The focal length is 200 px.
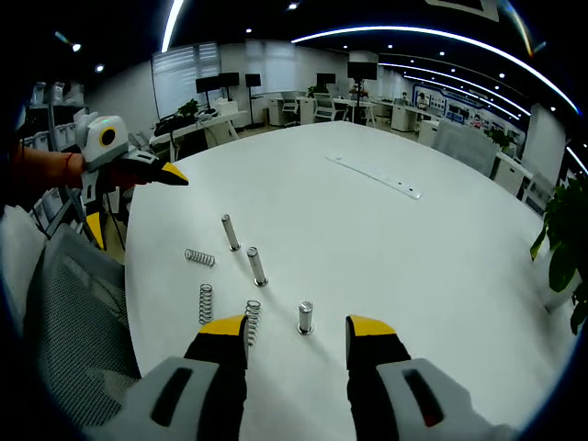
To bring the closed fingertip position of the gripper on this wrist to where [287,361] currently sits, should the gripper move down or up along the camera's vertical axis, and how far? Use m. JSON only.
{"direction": "down", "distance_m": 0.073}

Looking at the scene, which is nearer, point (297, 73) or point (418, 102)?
point (297, 73)

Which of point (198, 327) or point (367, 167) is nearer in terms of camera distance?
point (198, 327)

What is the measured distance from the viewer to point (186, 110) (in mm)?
2219

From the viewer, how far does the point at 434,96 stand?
14.637 feet

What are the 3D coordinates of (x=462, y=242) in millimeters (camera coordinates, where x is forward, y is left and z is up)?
(268, -313, -28)

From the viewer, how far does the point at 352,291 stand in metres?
0.222

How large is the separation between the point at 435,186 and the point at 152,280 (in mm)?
670

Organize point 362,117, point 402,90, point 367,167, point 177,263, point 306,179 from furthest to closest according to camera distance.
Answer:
point 402,90, point 362,117, point 367,167, point 306,179, point 177,263

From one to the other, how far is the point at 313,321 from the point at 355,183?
334mm

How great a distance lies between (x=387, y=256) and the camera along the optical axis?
0.855 feet

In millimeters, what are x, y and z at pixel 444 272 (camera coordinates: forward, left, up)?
(227, -222, -68)

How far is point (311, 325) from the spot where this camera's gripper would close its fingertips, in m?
0.080

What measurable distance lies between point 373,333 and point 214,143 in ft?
9.889

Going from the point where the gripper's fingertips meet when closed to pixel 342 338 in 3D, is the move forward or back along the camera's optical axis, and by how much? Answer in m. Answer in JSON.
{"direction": "forward", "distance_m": 0.052}

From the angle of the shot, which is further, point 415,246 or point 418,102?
point 418,102

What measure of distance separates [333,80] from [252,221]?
6292mm

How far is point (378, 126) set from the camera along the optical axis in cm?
435.6

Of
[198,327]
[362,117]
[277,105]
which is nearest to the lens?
[198,327]

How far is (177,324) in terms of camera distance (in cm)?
18.4

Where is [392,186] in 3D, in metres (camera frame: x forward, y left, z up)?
(0.419, -0.228, 0.100)

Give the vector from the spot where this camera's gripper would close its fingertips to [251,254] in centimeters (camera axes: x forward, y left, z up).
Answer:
(7.2, 5.3, 3.4)

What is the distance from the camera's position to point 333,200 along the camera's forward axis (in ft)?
1.233

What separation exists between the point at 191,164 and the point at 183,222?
37.1 centimetres

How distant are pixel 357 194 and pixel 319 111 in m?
3.645

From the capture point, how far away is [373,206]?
0.358 metres

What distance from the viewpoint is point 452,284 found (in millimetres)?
208
